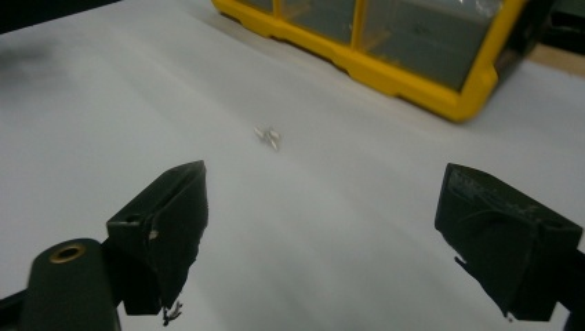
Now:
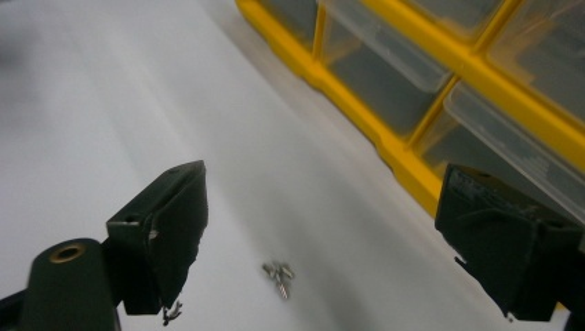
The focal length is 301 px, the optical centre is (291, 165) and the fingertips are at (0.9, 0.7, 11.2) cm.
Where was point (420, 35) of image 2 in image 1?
out of view
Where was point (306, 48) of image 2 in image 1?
[269, 14]
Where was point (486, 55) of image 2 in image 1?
out of view
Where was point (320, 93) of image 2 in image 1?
[286, 43]
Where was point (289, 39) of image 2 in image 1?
[254, 11]
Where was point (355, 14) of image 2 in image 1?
out of view
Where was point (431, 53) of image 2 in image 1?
out of view
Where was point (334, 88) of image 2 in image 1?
[295, 32]
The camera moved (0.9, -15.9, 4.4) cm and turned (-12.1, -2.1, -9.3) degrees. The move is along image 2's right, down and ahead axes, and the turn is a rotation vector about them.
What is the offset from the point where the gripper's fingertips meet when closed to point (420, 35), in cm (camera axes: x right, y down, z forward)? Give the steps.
Same point in image 1: out of view, so can't triangulate
Estimated depth ≈ 17.6 cm
Right of the camera = (x − centre x) × depth / focal length = (420 − 291) × 17.6 / 301 = 7.5 cm
Down from the camera = (y − centre y) × depth / focal length = (35 − 165) × 17.6 / 301 = -7.6 cm
From the fingertips = (right, down, depth) − fingertips = (7.5, -7.6, 17.6) − (0.9, 0.7, 11.2) = (6.6, -8.3, 6.4) cm
Would the fingertips close on that exact spot? no
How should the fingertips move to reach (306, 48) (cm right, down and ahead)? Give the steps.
Same point in image 1: (269, 14)
Lens distortion: small
Without the rotation = (269, 14) rotated by (12.1, 2.1, 9.3) degrees = (312, -77)
Shift in y = -77 − 48 = -125 px
Pixels from centre = -77 − 165 = -242 px
Depth = (focal length × move down − pixels from centre × move ahead) / shift = (301 × (-15.9) − (-242) × 4.4) / (-125) = (-4785.9 − (-1064.8)) / (-125) = -3721.1 / (-125) = 29.8 cm
Right of the camera = (x − centre x) × depth / focal length = (306 − 291) × 29.8 / 301 = 1.5 cm
Down from the camera = (y − centre y) × depth / focal length = (48 − 165) × 29.8 / 301 = -11.6 cm
From the fingertips = (right, down, depth) − fingertips = (1.5, -11.6, 29.8) − (0.9, 0.7, 11.2) = (0.6, -12.3, 18.6) cm
Would the fingertips close on that exact spot? no
